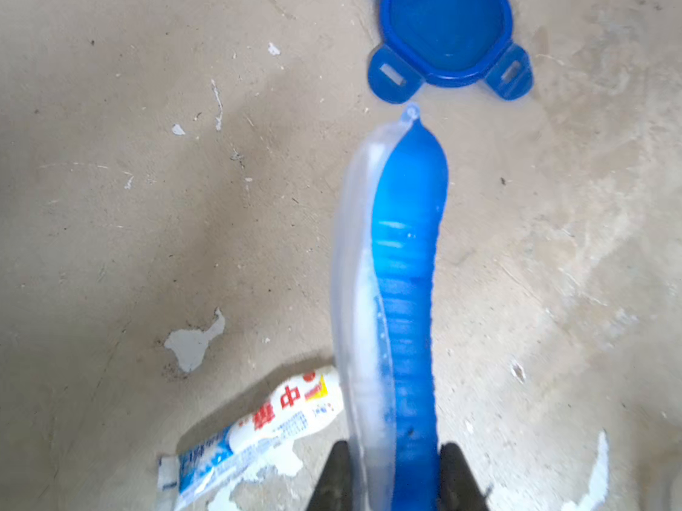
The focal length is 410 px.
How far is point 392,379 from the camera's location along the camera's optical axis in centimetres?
8.5

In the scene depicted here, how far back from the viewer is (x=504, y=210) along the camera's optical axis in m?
0.227

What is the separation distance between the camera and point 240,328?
0.718 ft

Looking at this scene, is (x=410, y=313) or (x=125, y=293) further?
(x=125, y=293)

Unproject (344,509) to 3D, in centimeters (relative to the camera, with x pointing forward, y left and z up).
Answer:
(7.7, -0.1, -4.4)

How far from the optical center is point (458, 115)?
0.239m

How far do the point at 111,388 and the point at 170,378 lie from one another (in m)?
0.027

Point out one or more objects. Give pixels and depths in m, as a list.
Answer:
- small white toothpaste tube (249, 438): 0.192 m
- blue toothbrush (403, 269): 0.087 m

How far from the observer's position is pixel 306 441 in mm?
209

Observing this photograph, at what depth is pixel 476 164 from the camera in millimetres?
233

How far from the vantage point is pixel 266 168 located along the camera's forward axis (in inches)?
9.22

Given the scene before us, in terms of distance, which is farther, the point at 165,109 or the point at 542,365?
the point at 165,109

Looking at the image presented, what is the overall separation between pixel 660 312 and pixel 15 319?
0.341 metres

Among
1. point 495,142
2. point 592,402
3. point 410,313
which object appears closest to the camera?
point 410,313

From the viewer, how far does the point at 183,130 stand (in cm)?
23.9

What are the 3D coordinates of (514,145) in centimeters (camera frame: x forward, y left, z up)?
(23.5, -10.7, 6.3)

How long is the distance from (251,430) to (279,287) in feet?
0.214

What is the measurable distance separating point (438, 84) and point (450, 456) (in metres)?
0.212
